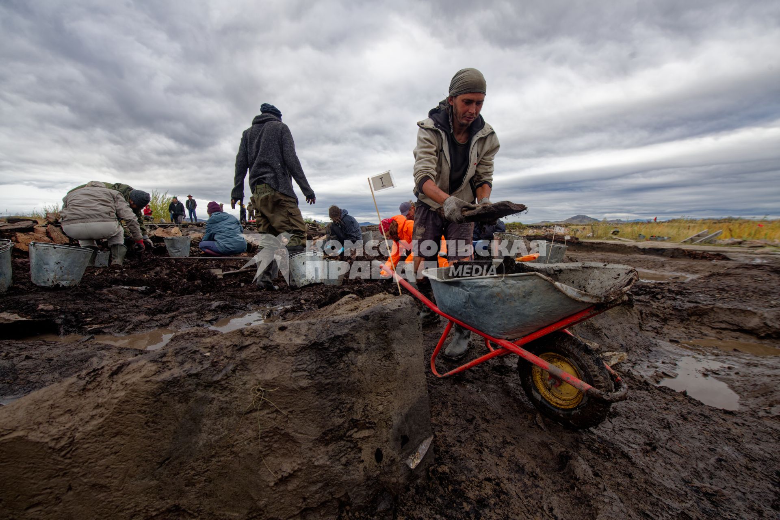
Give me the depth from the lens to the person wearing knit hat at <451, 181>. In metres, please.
Close to 2.016 metres.
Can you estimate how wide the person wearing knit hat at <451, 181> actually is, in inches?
About 16.2 inches.
